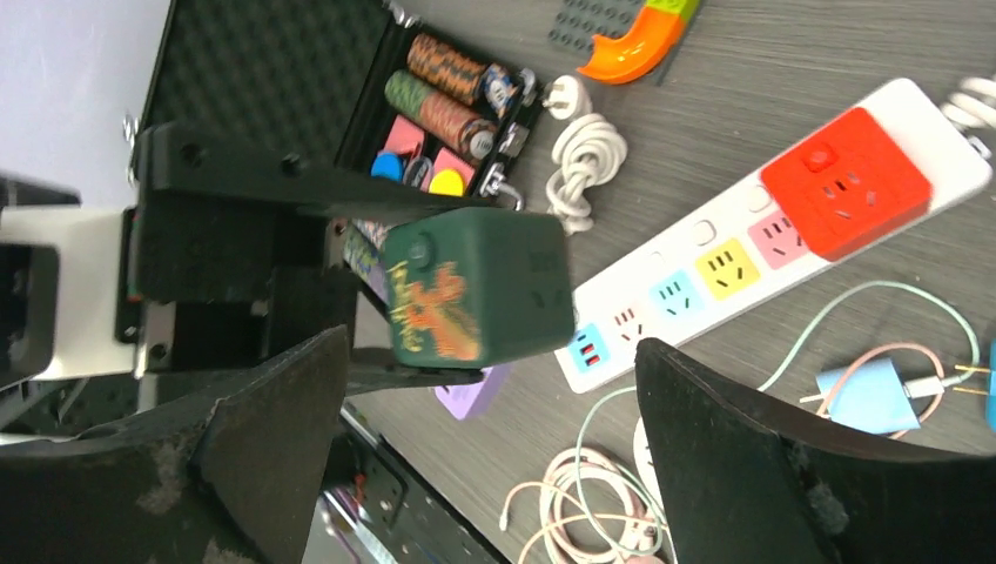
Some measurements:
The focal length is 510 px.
Q: If a scanner read this picture from top to bottom, which of the white plug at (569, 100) or the long white plastic power strip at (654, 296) would get scanned first?
A: the white plug
Q: If this photo were cropped to just its left half, would most of the long white plastic power strip survive the crop?
A: no
Q: Suppose the photo fades out column by column, beginning on the right. Is the long white plastic power strip gone before the middle of the picture?
A: yes
